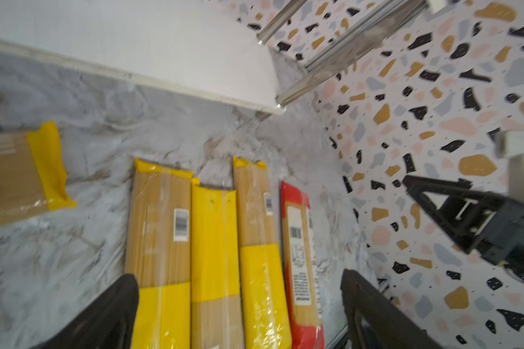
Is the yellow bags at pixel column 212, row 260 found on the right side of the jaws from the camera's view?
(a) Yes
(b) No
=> b
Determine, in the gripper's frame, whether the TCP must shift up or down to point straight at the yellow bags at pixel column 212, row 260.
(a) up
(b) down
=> b
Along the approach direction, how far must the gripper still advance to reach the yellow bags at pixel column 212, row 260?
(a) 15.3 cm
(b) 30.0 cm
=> a
